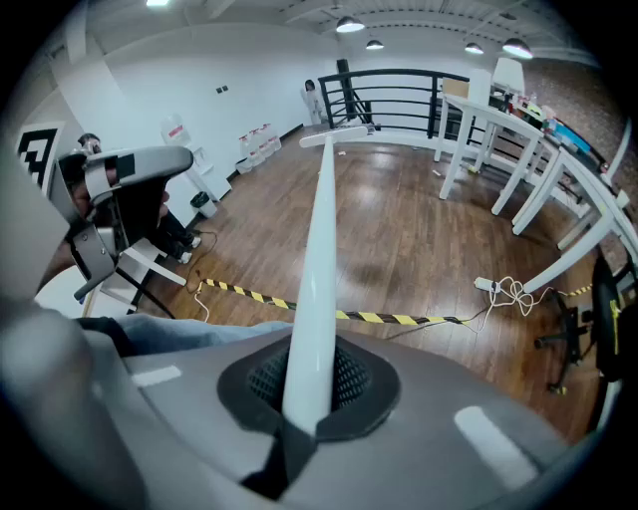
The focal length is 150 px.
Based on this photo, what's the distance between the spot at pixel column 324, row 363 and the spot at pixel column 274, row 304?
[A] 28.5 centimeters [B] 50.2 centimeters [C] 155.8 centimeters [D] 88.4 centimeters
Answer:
D
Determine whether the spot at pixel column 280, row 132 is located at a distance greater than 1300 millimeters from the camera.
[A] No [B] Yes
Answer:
B
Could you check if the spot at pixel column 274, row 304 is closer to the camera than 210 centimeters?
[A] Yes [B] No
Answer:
A
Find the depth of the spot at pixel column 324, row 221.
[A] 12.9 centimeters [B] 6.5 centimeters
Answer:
A
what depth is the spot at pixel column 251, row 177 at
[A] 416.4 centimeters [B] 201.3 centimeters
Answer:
B
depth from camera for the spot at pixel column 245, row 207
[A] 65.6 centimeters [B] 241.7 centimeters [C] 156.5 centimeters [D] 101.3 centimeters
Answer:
C
